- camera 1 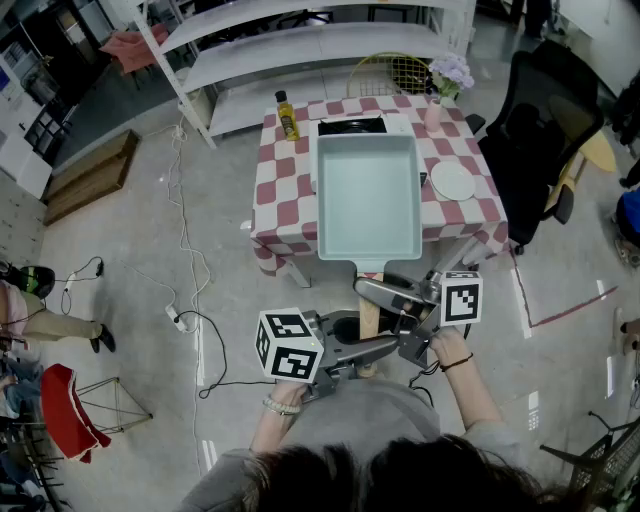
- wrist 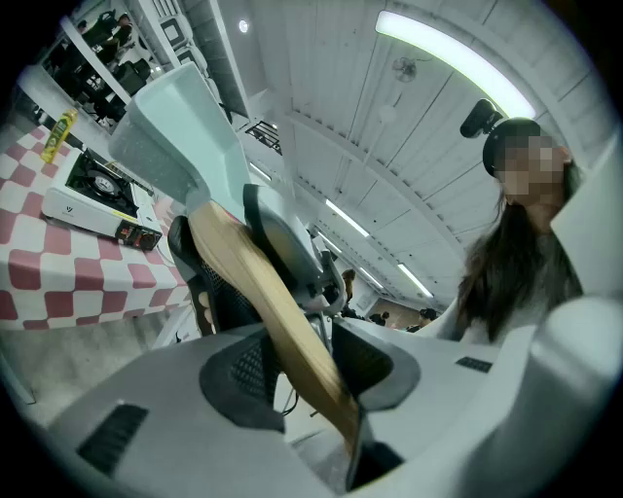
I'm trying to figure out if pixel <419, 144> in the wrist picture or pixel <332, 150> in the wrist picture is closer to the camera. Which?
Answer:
Pixel <419, 144> in the wrist picture.
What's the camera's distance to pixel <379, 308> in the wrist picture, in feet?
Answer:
15.2 ft.
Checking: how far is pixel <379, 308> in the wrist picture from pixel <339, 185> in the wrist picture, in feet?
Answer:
13.8 ft.
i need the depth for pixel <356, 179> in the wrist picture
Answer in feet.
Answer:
8.1 ft.
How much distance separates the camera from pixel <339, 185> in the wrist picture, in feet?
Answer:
9.9 ft.
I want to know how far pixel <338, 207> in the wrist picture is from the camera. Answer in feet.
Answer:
10.4 ft.
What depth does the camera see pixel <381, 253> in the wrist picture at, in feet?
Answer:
12.4 ft.
